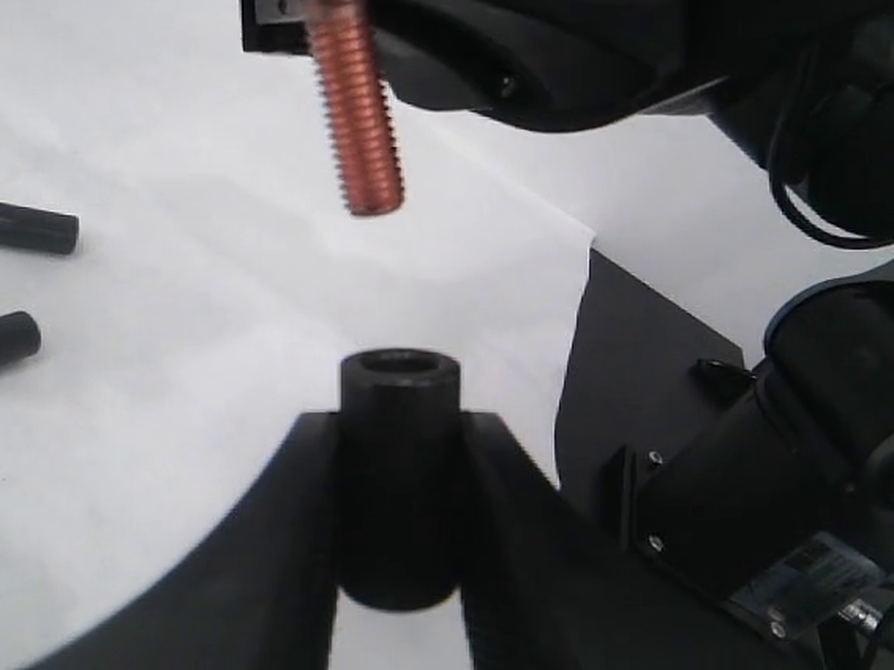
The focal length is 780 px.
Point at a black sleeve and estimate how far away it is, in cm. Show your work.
Location: (397, 520)
Endpoints: (399, 348), (399, 612)
Size in the image = 612 - 348 = 264 px
Actual size: about 3.6 cm
Distance from the camera = focal length * actual size / size in the image = 780 * 3.6 / 264 = 10.6 cm
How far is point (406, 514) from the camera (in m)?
0.10
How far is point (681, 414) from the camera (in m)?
0.52
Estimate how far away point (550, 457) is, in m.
0.41
